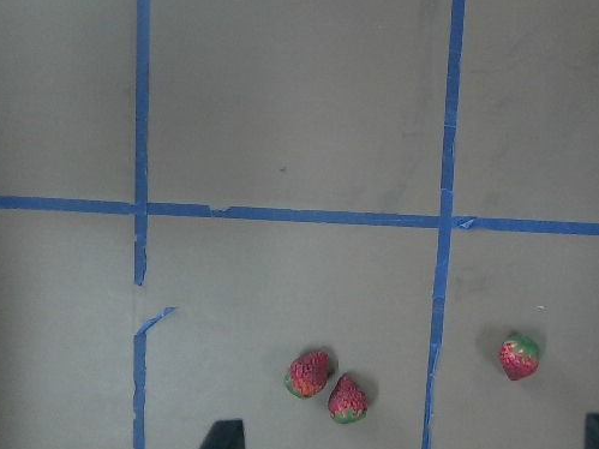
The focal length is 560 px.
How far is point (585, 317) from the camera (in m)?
0.462
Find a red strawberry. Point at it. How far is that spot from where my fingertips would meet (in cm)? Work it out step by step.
Where the fingertips would meet: pixel (411, 429), depth ~ 16.0 cm
Red strawberry: pixel (520, 353), depth ~ 43.7 cm
Ahead = object depth - fingertip depth = 43.7 - 16.0 = 27.7 cm
Right of the fingertips ~ 10.7 cm
Down from the fingertips ~ 4.0 cm
Total distance = sqrt(ahead**2 + right**2 + down**2) = sqrt(27.7**2 + 10.7**2 + 4.0**2) = 30.0 cm
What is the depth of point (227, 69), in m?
0.435
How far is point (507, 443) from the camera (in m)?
0.473
